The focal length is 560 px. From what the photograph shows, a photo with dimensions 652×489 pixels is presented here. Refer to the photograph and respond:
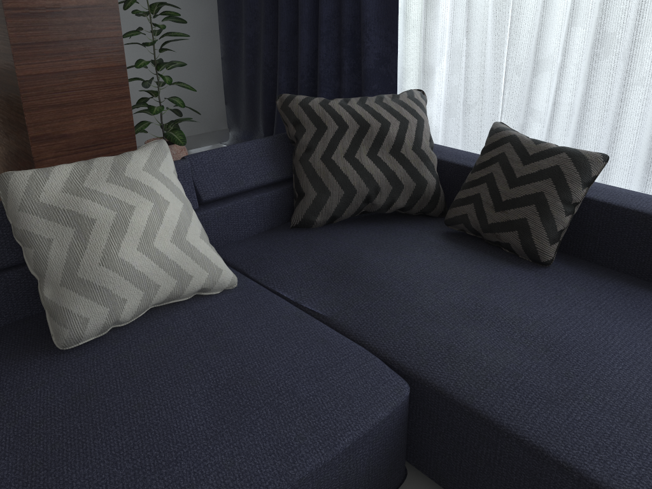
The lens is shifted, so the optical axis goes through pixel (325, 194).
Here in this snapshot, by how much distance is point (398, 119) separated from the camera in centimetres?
203

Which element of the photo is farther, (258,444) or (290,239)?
(290,239)

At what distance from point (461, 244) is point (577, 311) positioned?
1.51 feet

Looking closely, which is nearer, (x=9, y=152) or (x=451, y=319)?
(x=451, y=319)

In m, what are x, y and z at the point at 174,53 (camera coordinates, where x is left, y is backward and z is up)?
(1.02, -3.78, 0.95)

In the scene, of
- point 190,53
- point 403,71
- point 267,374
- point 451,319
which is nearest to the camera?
point 267,374

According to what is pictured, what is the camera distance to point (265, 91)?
3729 millimetres

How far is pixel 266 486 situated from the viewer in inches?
39.3

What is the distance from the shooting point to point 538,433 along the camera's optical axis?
1.10 metres

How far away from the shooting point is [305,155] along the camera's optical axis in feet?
6.46

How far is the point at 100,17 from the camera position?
2393 mm

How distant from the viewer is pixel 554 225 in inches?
65.8

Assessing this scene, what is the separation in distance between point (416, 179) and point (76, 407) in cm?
128

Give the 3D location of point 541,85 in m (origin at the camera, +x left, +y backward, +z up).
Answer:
(-0.93, -2.42, 0.47)

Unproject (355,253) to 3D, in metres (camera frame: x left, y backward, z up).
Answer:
(-0.09, -1.75, -0.19)

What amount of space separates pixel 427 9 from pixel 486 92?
0.49 meters

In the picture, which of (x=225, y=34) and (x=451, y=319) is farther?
(x=225, y=34)

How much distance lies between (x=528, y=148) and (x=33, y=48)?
1.92 m

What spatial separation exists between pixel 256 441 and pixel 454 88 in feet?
6.90

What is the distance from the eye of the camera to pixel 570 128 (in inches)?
95.2

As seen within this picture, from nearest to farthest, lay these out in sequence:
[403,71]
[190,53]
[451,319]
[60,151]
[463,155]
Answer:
1. [451,319]
2. [463,155]
3. [60,151]
4. [403,71]
5. [190,53]

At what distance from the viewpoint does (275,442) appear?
108 centimetres

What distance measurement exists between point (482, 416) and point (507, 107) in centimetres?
174
